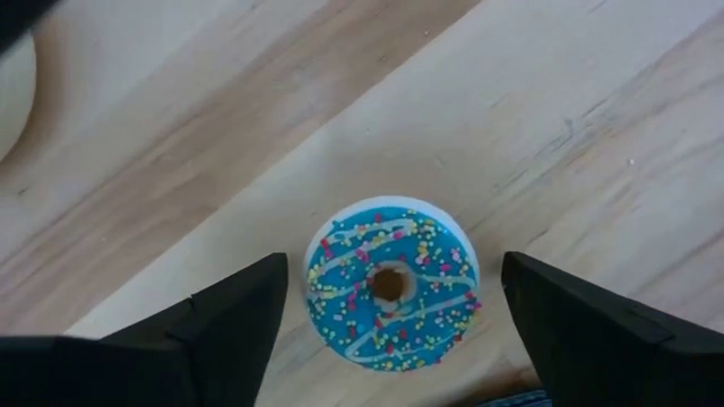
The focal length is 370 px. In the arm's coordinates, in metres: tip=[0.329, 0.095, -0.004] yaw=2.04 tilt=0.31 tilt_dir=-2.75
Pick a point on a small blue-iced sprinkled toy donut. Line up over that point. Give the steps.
Small blue-iced sprinkled toy donut: at (391, 282)
Going straight down, the gripper lands at: (398, 271)
Gap right in the picture ≈ -0.002 m
Gap up in the picture ≈ -0.001 m
Picture right, in the arm's axes = (cos(yaw), sin(yaw)) = (cos(2.04), sin(2.04)) = (-0.452, 0.892)
Picture up, in the arm's axes = (-sin(yaw), cos(yaw)) = (-0.892, -0.452)
Move = gap right × picture right + gap up × picture up = -0.002 × (-0.452, 0.892) + (-0.001) × (-0.892, -0.452) = (0.002, -0.001) m
Target = tip + move = (0.329, 0.095) + (0.002, -0.001) = (0.331, 0.094) m
Length of the move = √(0.002² + (-0.001)²) = 0.002 m
Already lined up (within 0.02 m)? 0.002 < 0.02, so yes
